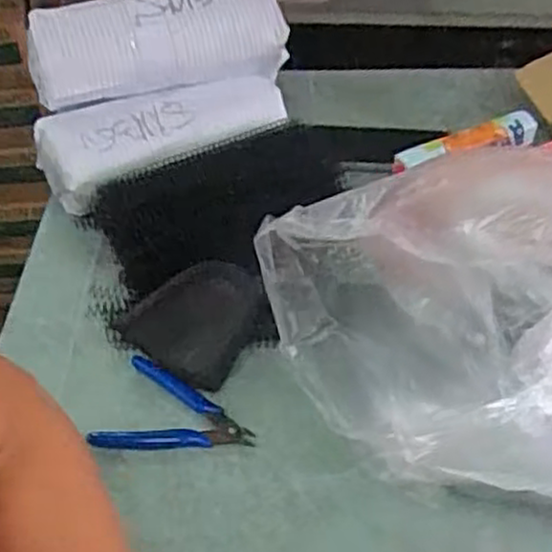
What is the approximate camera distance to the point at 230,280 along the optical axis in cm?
66.8

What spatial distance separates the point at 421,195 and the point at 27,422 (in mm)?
283

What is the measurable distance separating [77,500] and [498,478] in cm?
22.3

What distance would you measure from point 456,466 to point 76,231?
1.657ft

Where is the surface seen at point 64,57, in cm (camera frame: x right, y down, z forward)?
(-23.4, -24.2, 82.6)

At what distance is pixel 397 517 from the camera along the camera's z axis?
1.800 ft

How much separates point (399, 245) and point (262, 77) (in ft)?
1.52

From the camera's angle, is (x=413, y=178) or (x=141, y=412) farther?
(x=141, y=412)

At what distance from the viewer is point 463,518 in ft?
1.79

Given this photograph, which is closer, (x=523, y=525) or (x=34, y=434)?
(x=34, y=434)

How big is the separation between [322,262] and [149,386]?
0.663ft

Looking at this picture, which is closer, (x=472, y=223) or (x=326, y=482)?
(x=472, y=223)

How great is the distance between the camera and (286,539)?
1.764 feet

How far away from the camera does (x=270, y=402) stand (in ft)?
2.02

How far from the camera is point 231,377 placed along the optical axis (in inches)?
24.96

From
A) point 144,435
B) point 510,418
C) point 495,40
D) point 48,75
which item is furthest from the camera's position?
point 495,40

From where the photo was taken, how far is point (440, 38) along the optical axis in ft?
5.22

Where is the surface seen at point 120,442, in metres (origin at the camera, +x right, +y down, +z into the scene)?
(-0.120, 0.128, 0.580)

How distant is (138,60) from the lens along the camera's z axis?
0.83 meters

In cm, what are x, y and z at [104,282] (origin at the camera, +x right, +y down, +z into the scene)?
(-16.0, 0.6, 70.1)

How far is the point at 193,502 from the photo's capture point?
0.55 meters

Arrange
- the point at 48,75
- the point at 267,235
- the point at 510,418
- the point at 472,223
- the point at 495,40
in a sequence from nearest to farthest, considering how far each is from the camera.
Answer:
the point at 510,418 < the point at 472,223 < the point at 267,235 < the point at 48,75 < the point at 495,40

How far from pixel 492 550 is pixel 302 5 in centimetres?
133.0
